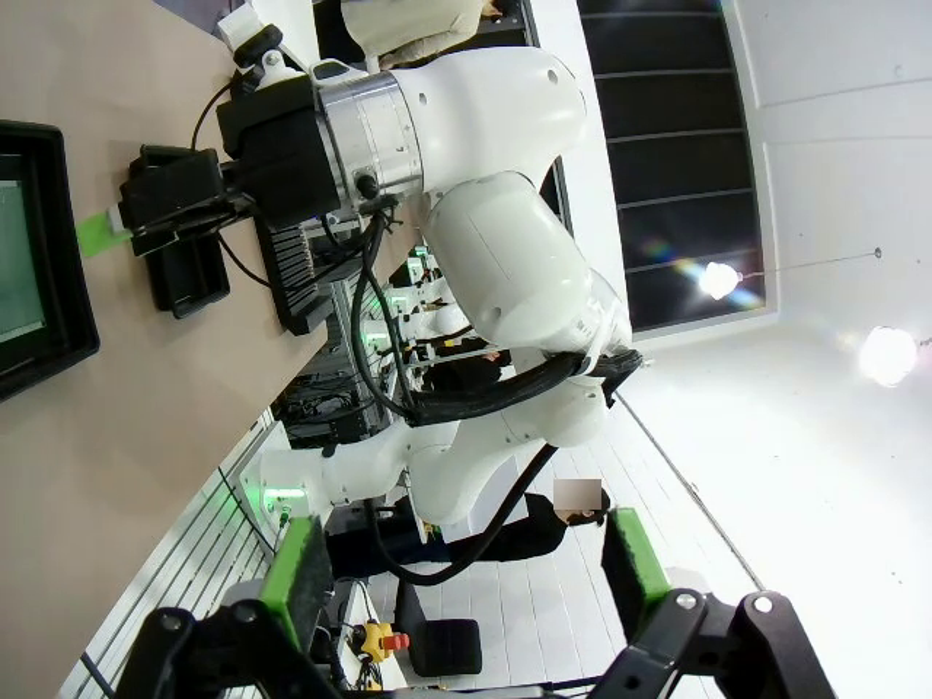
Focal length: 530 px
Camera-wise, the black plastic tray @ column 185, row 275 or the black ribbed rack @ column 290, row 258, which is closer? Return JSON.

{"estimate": "black plastic tray"}

